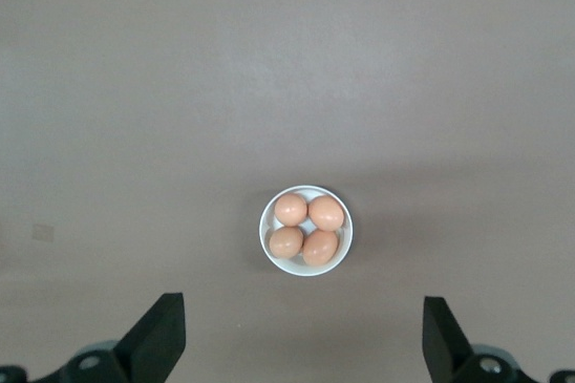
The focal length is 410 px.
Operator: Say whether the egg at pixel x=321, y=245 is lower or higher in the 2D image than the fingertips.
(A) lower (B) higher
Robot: (B)
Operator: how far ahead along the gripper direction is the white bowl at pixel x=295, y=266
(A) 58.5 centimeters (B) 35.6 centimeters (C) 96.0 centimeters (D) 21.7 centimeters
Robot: (B)
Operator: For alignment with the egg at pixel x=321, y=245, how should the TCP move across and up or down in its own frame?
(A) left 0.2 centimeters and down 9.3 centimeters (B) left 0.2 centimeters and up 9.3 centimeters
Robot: (A)
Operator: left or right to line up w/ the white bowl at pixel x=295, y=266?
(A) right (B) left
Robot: (B)
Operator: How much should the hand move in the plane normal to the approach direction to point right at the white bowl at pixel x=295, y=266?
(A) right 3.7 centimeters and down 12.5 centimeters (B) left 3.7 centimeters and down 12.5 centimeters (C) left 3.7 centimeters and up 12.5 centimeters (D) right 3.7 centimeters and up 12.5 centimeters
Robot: (B)
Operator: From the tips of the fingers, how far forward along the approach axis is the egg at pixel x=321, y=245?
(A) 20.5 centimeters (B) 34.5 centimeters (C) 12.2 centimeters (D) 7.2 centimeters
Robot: (B)
